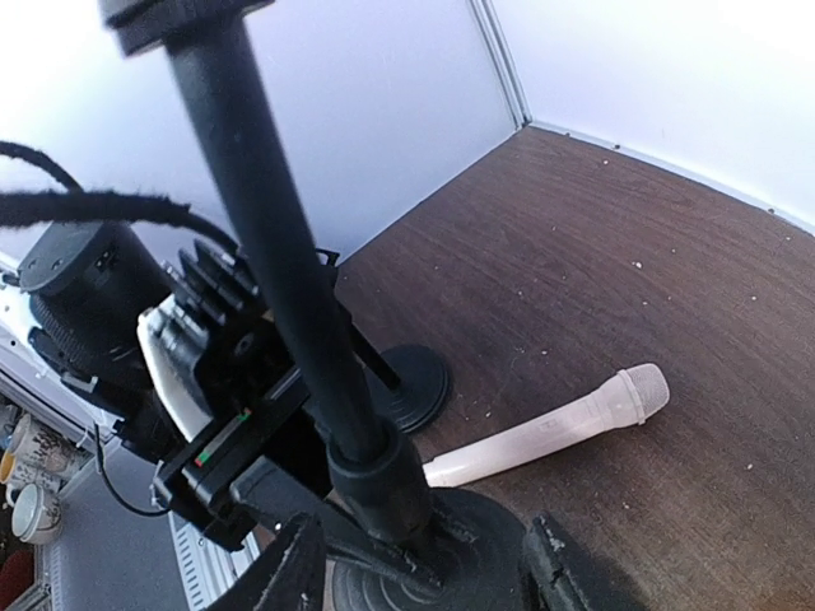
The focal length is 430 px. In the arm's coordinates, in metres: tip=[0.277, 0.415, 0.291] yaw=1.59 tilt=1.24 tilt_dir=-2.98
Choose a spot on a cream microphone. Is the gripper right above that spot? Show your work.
Cream microphone: at (634, 393)
Spot straight below the gripper: (494, 573)
Offset right in the picture ≈ 0.095 m
Offset up in the picture ≈ 0.141 m
Picture right, in the arm's axes = (cos(yaw), sin(yaw)) = (cos(1.59), sin(1.59)) = (-0.019, 1.000)
Picture up, in the arm's axes = (-sin(yaw), cos(yaw)) = (-1.000, -0.019)
Move = offset right × picture right + offset up × picture up = 0.095 × (-0.019, 1.000) + 0.141 × (-1.000, -0.019) = (-0.143, 0.092) m
New position = tip + move = (0.277, 0.415) + (-0.143, 0.092) = (0.134, 0.507) m
Length of the move = √((-0.143)² + 0.092²) = 0.170 m
Lined up (within 0.02 m)? 0.170 ≥ 0.02, so no
